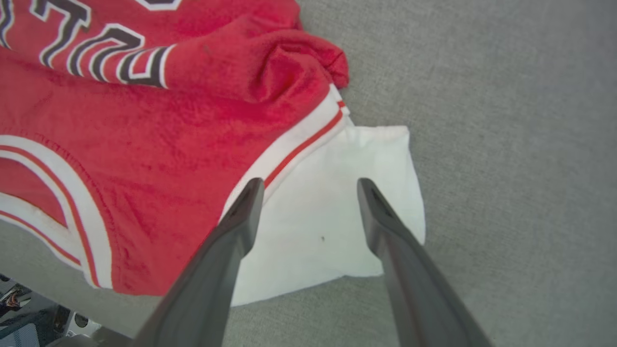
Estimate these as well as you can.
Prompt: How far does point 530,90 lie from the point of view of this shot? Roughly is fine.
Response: 0.15 meters

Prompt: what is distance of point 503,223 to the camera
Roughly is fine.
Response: 0.15 meters

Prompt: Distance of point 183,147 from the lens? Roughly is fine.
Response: 0.14 meters

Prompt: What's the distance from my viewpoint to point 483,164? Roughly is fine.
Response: 0.15 meters

